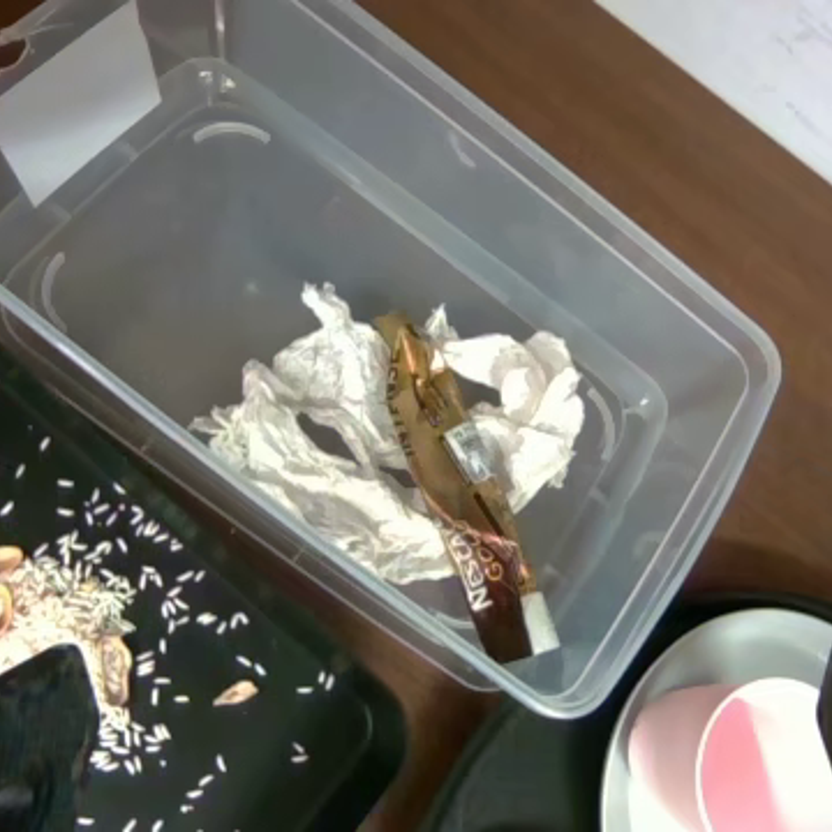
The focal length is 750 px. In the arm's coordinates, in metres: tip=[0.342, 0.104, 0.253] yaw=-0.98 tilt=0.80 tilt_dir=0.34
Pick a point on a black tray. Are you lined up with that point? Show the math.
Black tray: pixel (310, 743)
Going straight down, the gripper lands at: (317, 662)
Error right in the image ~ -0.001 m
Error up in the image ~ -0.033 m
Image right, in the arm's axes = (cos(yaw), sin(yaw)) = (cos(-0.98), sin(-0.98)) = (0.557, -0.830)
Image up, in the arm's axes = (-sin(yaw), cos(yaw)) = (0.830, 0.557)
Move = error right * image right + error up * image up = -0.001 * (0.557, -0.830) + (-0.033) * (0.830, 0.557) = (-0.028, -0.018) m
Goal = tip + move = (0.342, 0.104) + (-0.028, -0.018) = (0.314, 0.086) m
Length of the move = sqrt((-0.028)**2 + (-0.018)**2) = 0.033 m
Lined up (within 0.02 m)? 0.033 >= 0.02, so no
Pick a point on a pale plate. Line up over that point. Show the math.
Pale plate: pixel (752, 645)
Going straight down, the gripper lands at: (317, 662)
Error right in the image ~ 0.220 m
Error up in the image ~ 0.010 m
Image right, in the arm's axes = (cos(yaw), sin(yaw)) = (cos(-0.98), sin(-0.98)) = (0.557, -0.830)
Image up, in the arm's axes = (-sin(yaw), cos(yaw)) = (0.830, 0.557)
Move = error right * image right + error up * image up = 0.220 * (0.557, -0.830) + 0.010 * (0.830, 0.557) = (0.131, -0.177) m
Goal = tip + move = (0.342, 0.104) + (0.131, -0.177) = (0.473, -0.073) m
Length of the move = sqrt(0.131**2 + (-0.177)**2) = 0.220 m
Lined up to begin with (within 0.02 m)? 0.220 >= 0.02, so no
